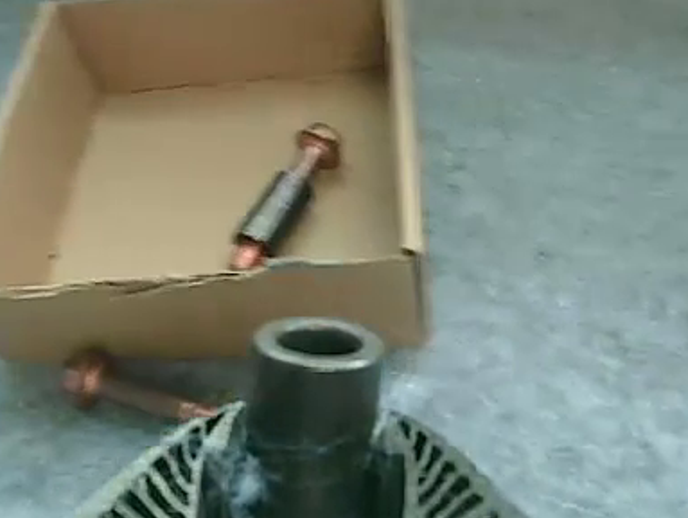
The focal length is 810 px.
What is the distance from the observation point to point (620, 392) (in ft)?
0.84

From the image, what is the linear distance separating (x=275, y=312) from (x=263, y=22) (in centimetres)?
15.1

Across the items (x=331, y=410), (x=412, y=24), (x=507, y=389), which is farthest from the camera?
(x=412, y=24)

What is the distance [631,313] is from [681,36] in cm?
15.7

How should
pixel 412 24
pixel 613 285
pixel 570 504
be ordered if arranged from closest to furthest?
pixel 570 504
pixel 613 285
pixel 412 24

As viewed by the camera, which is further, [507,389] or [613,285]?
[613,285]

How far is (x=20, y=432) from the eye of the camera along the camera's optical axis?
0.28m

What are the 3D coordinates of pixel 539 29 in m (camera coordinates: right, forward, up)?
(0.092, 0.380, 0.107)

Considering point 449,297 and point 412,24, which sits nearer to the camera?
point 449,297

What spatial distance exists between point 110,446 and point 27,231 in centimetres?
9.2

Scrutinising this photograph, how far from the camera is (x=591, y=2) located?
38.8 cm

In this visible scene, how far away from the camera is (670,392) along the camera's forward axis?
254 millimetres

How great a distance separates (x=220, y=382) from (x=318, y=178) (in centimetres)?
9.8

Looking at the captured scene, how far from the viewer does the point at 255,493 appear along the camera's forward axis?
0.341ft

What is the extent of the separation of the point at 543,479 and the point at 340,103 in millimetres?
191

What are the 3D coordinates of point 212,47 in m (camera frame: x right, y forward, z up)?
(-0.058, 0.363, 0.094)

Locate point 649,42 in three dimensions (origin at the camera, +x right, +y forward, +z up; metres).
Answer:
(0.137, 0.364, 0.097)

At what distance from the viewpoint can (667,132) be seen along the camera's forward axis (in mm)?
328

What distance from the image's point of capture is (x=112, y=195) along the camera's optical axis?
34.4 centimetres

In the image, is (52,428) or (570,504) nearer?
(570,504)

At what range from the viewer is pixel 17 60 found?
1.382ft

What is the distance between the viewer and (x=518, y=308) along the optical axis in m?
0.28

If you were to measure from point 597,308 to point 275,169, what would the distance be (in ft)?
0.47
